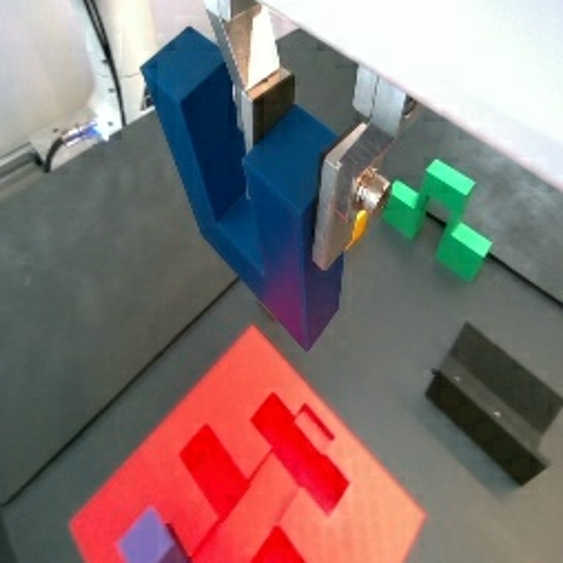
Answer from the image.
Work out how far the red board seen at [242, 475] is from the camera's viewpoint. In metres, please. 0.332 m
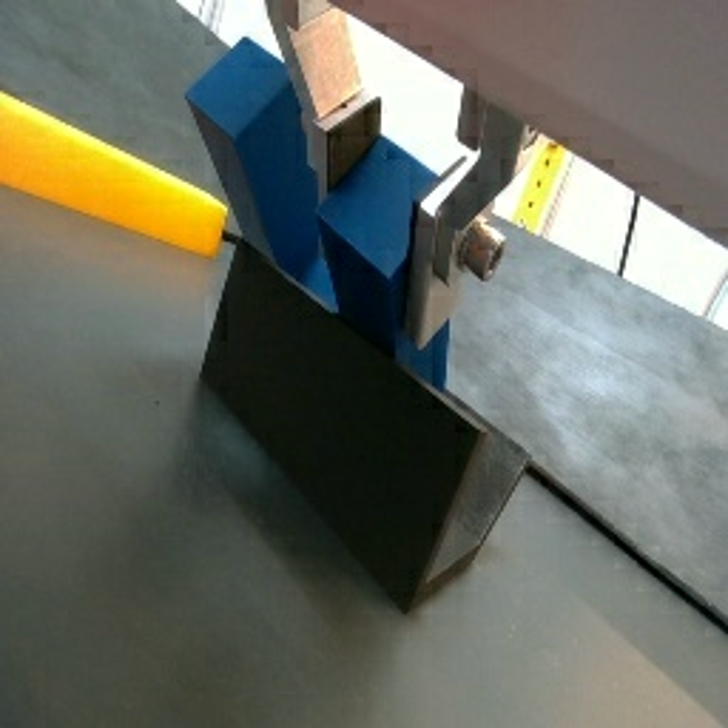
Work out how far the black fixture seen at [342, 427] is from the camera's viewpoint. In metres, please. 0.152 m
